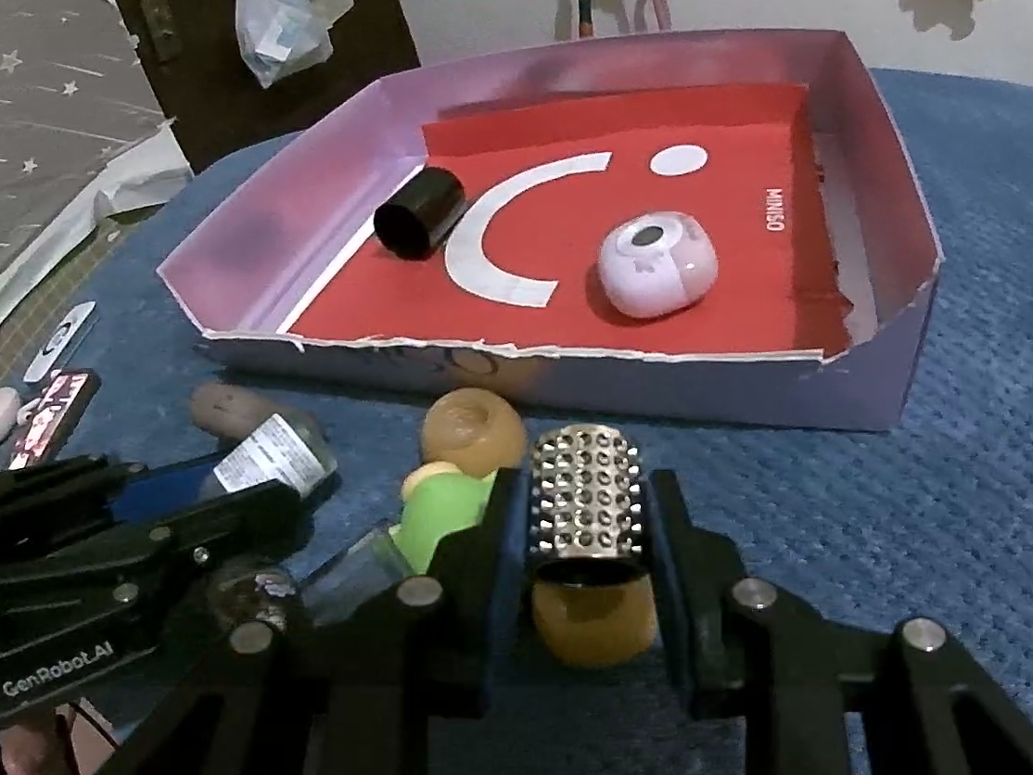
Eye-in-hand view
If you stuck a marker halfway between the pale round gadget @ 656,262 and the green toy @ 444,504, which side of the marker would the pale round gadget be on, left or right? Right
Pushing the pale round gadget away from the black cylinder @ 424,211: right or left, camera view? Right
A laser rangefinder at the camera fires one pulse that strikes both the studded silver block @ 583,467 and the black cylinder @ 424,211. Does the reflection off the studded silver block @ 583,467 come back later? No
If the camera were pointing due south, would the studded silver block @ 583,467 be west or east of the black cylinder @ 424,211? West
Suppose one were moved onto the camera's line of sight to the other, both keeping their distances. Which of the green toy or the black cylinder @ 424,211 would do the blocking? The green toy
